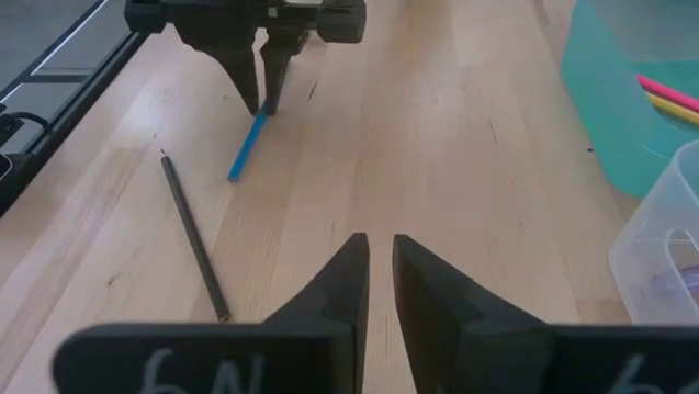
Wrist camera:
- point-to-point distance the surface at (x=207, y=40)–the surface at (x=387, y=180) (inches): 6.6
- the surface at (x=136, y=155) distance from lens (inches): 12.4
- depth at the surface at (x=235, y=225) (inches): 10.4
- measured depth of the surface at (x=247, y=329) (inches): 1.4
